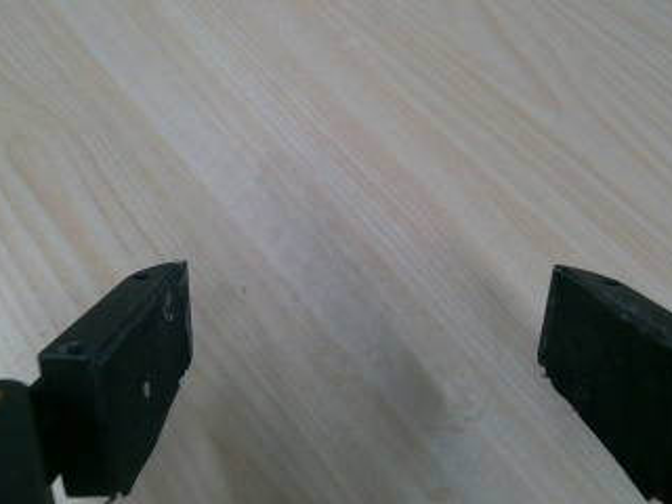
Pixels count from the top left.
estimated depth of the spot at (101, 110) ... 14 centimetres
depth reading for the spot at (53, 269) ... 11 centimetres
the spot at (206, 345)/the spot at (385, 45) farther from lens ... The spot at (385, 45)
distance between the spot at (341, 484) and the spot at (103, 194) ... 10 centimetres
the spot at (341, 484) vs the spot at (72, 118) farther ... The spot at (72, 118)
